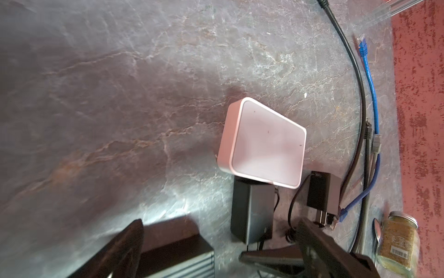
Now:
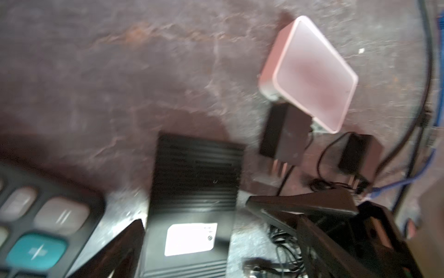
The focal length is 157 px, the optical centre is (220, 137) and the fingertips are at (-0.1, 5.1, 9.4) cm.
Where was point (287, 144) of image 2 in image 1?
[255, 224]
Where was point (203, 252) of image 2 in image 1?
out of view
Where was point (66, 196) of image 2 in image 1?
out of view
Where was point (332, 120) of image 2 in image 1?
[292, 177]
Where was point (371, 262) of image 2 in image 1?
out of view
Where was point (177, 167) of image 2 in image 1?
out of view
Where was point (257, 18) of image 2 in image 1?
[204, 102]
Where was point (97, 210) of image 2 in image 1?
out of view
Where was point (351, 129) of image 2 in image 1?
[311, 166]
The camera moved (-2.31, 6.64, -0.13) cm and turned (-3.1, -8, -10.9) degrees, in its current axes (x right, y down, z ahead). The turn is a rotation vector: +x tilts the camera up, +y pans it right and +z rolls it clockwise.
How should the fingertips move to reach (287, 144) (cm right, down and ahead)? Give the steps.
In image 1: (255, 224)
Lens distortion: small
Corrected for the turn = (255, 224) rotated by (3.1, 8, 10.9) degrees = (261, 223)
Disparity in y = 223 - 144 = 79 px
Pixels from centre = 223 - 137 = 86 px
Depth = (focal length * move down - pixels from centre * move ahead) / disparity = (157 * 6.64 - 86 * (-0.13)) / 79 = (1042.48 - (-11.18)) / 79 = 1053.66 / 79 = 13.3 cm
Right of the camera = (x - centre x) * depth / focal length = (287 - 220) * 13.3 / 157 = 5.7 cm
Down from the camera = (y - centre y) * depth / focal length = (144 - 137) * 13.3 / 157 = 0.6 cm
From the fingertips = (right, down, depth) - fingertips = (5.7, 0.6, 13.3) - (-0.1, 5.1, 9.4) = (5.8, -4.5, 3.9) cm
Would closing now pinch that exact spot? no
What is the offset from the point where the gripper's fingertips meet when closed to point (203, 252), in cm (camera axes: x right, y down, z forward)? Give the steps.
In image 1: out of view, so can't triangulate
Estimated depth ~ 12.0 cm
Right of the camera ~ -1.3 cm
Down from the camera ~ 8.2 cm
From the fingertips = (right, down, depth) - fingertips = (-1.3, 8.2, 12.0) - (-0.1, 5.1, 9.4) = (-1.2, 3.1, 2.6) cm
Would closing now pinch that exact spot? no
